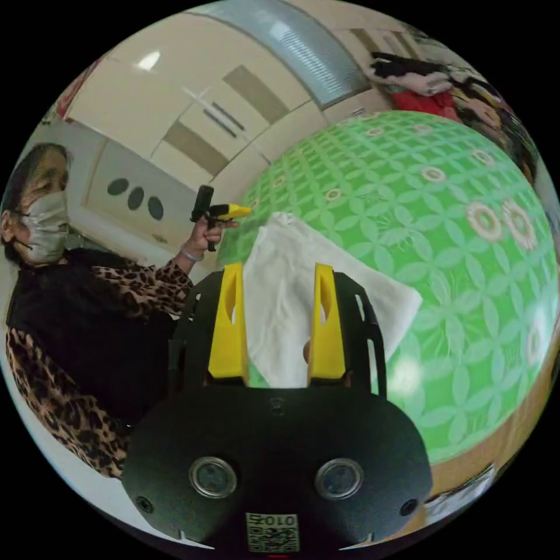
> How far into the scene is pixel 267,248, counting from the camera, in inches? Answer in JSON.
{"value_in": 16.9}
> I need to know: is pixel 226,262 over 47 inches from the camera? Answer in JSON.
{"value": false}
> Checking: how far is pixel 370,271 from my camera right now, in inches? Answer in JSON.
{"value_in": 9.4}
